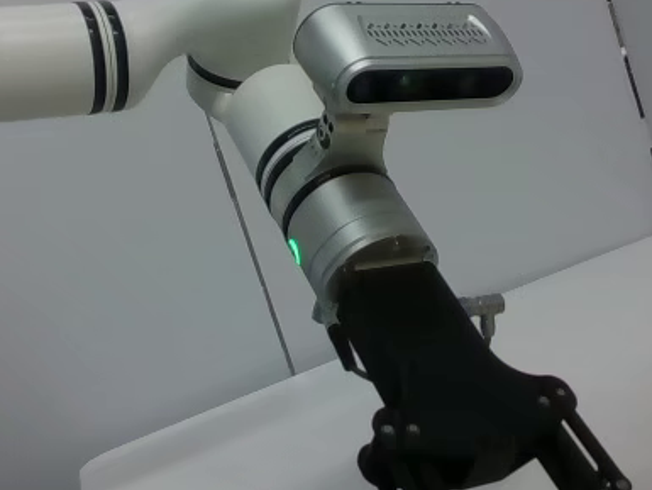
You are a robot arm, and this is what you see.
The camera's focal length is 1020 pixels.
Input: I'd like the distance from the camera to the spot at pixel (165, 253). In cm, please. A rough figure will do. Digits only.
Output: 89
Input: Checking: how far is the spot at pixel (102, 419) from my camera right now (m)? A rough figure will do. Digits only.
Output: 0.89
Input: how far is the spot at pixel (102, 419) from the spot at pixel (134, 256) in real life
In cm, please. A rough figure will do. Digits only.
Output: 14
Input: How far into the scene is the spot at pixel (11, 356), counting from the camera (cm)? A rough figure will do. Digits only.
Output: 87
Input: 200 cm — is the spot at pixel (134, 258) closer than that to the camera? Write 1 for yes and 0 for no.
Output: 1
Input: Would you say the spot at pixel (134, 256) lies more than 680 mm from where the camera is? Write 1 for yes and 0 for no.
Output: 1
